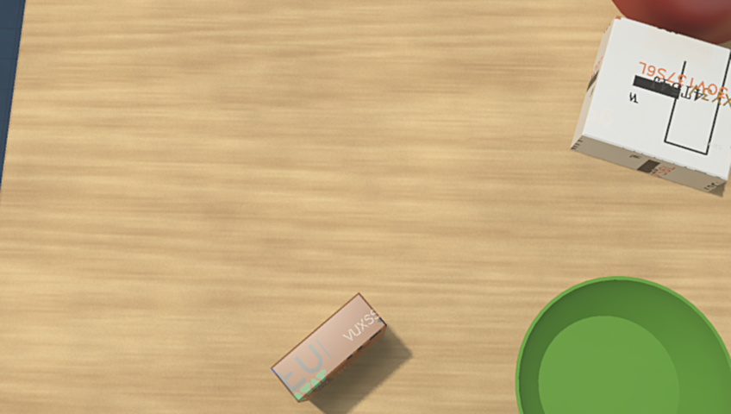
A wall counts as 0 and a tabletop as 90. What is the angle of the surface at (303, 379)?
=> 90°
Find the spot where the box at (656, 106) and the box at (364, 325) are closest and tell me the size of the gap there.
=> 13 centimetres
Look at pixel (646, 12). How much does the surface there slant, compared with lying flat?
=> 90°
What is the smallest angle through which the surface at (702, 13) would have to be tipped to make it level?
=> 90°
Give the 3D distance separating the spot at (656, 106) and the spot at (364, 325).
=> 17 centimetres
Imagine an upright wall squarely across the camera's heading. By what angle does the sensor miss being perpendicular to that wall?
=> 13°
